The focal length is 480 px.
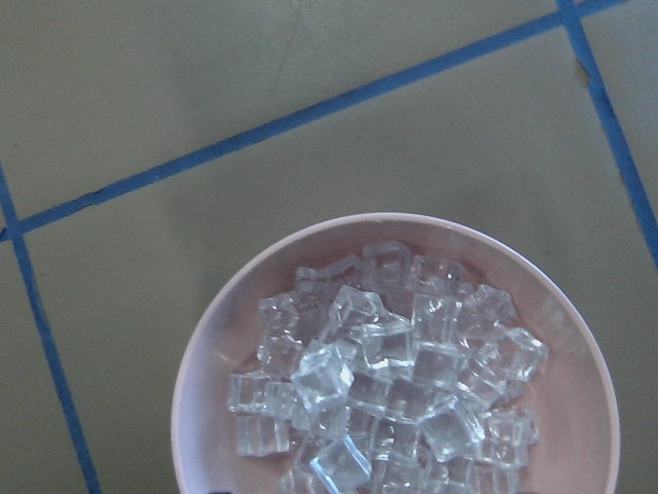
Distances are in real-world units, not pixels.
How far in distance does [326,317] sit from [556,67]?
0.709 feet

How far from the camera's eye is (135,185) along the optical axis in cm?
33.4

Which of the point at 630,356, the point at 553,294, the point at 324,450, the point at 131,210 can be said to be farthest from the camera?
the point at 131,210

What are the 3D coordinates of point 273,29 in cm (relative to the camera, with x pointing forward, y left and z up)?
(32.4, 3.8, 14.7)

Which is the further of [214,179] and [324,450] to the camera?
[214,179]

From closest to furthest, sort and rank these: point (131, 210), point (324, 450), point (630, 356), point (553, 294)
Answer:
1. point (553, 294)
2. point (324, 450)
3. point (630, 356)
4. point (131, 210)

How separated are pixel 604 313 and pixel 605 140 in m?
0.109

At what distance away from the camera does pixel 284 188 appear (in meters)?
0.322

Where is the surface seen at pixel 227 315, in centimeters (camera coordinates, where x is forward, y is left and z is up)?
(24.1, 5.2, -3.5)

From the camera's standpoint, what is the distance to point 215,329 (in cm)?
23.6

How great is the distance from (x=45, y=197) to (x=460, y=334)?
0.982ft

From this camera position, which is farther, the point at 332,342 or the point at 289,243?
the point at 332,342

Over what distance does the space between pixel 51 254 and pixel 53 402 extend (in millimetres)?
106

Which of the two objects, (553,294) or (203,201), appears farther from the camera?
(203,201)

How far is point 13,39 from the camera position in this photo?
34.5cm

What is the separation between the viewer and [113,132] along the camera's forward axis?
33.6 cm

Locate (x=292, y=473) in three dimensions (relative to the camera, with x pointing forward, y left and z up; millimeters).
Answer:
(272, 22, -131)

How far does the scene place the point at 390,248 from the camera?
0.857 feet

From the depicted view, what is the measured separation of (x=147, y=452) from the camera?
1.090 feet

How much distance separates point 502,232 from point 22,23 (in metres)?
0.371

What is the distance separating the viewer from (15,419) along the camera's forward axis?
13.53 inches

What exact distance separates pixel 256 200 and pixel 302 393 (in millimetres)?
146

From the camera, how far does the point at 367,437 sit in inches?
9.82
